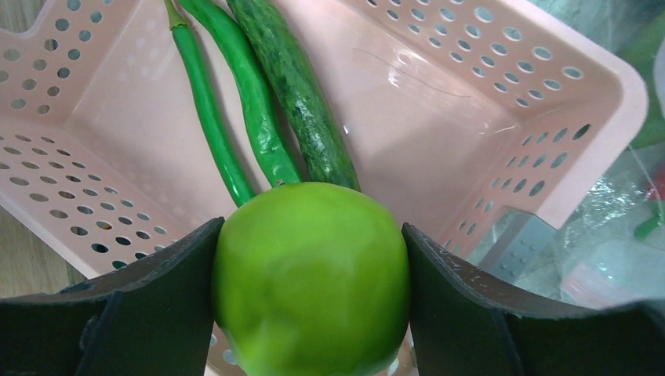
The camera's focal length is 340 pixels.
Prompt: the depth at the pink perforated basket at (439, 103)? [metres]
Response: Roughly 0.214 metres

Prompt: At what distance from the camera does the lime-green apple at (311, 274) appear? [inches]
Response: Roughly 3.8 inches

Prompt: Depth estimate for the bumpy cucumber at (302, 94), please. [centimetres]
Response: Roughly 19.4 centimetres

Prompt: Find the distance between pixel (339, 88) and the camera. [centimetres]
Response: Roughly 22.2 centimetres

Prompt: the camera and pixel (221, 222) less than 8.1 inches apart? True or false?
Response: True

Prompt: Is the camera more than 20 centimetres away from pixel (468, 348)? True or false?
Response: False

